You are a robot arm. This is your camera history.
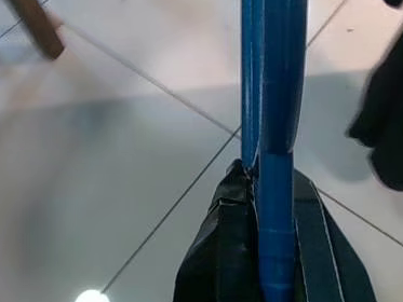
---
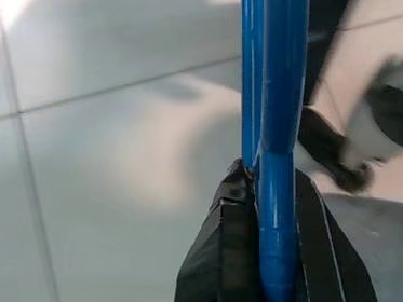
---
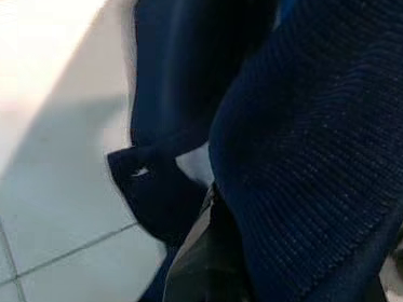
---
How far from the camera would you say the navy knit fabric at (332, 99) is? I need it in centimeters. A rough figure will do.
6

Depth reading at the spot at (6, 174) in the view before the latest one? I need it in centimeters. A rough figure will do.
73

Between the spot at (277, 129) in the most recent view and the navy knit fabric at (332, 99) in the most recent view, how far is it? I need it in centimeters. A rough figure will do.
1

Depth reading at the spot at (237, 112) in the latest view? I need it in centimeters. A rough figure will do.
6

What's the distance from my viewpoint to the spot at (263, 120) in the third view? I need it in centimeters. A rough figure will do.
6

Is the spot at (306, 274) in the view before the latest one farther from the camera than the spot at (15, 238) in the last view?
no

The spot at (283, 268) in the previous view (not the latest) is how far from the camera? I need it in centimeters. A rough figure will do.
7

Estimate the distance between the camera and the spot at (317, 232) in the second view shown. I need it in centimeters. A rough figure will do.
8

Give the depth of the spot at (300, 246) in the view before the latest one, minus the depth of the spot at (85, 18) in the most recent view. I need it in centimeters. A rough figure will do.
-80

